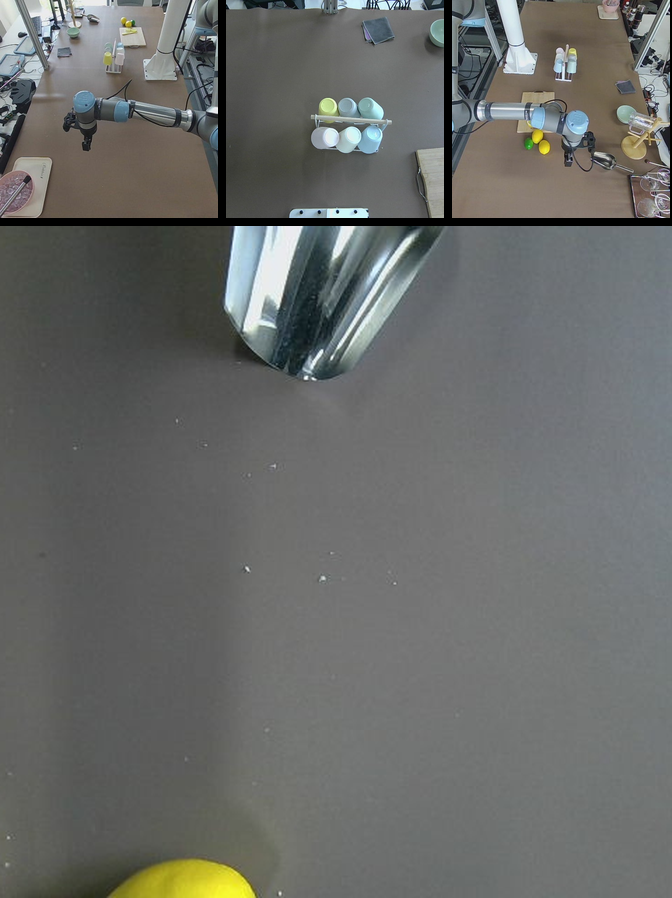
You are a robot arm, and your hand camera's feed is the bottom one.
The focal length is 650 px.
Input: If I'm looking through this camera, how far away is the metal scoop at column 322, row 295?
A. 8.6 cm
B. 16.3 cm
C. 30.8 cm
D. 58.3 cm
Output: C. 30.8 cm
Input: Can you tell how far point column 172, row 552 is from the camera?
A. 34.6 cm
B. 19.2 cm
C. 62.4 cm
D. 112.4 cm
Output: A. 34.6 cm
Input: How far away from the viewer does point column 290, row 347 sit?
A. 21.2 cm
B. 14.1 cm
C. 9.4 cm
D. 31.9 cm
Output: D. 31.9 cm
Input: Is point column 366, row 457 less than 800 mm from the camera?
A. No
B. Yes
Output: B. Yes
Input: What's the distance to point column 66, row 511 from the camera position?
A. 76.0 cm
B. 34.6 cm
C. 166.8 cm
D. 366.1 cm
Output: B. 34.6 cm
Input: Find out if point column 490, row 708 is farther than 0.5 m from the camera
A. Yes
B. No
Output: B. No
